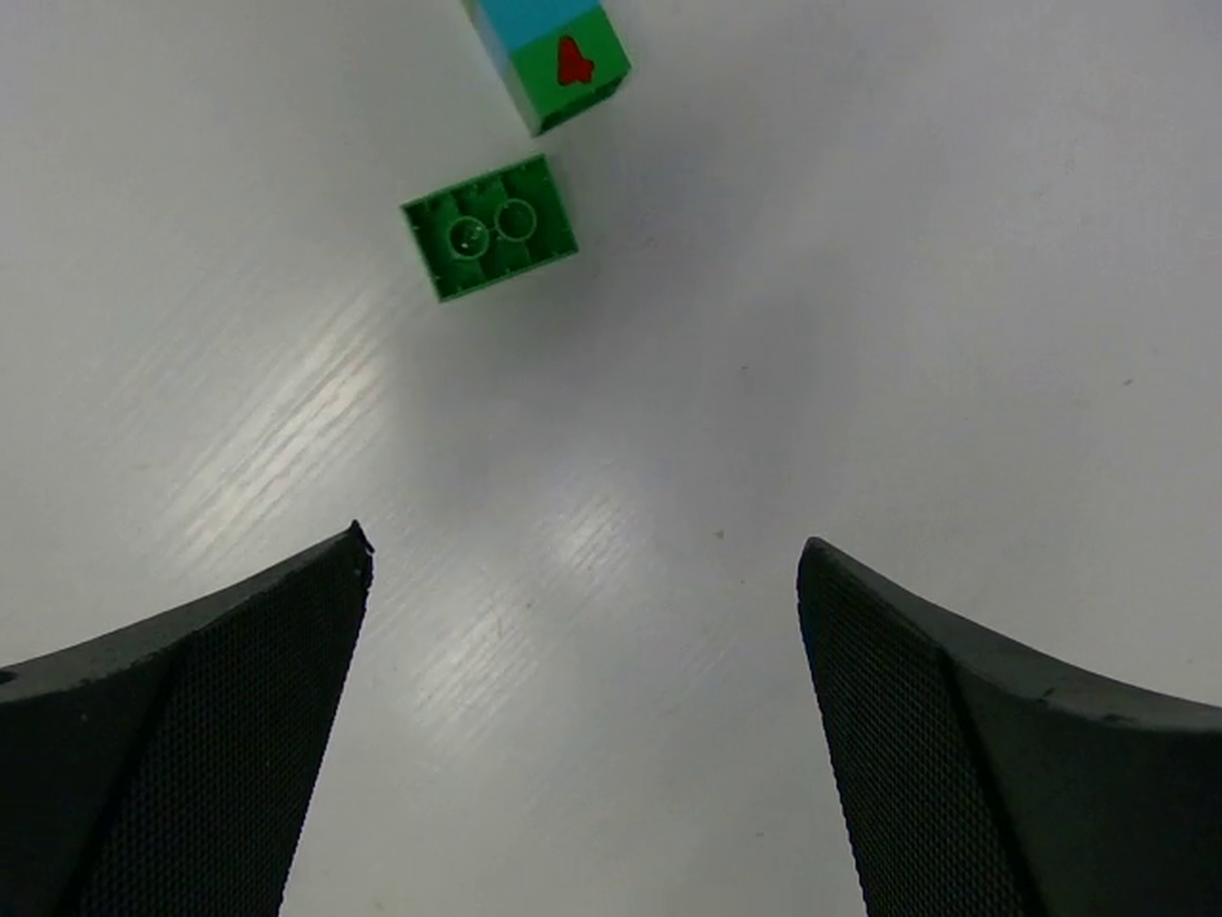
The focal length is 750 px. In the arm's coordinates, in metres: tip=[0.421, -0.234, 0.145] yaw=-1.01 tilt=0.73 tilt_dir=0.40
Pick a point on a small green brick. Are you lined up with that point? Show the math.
Small green brick: at (493, 228)
Where the gripper would land if lowered straight down: (544, 453)
Offset right in the image ~ -0.017 m
Offset up in the image ~ 0.077 m
Image right, in the arm's axes = (cos(yaw), sin(yaw)) = (cos(-1.01), sin(-1.01)) = (0.532, -0.847)
Image up, in the arm's axes = (-sin(yaw), cos(yaw)) = (0.847, 0.532)
Move = offset right * image right + offset up * image up = -0.017 * (0.532, -0.847) + 0.077 * (0.847, 0.532) = (0.056, 0.055) m
Goal = tip + move = (0.421, -0.234) + (0.056, 0.055) = (0.477, -0.179) m
Length of the move = sqrt(0.056**2 + 0.055**2) = 0.078 m
Lined up (within 0.02 m)? 0.078 >= 0.02, so no
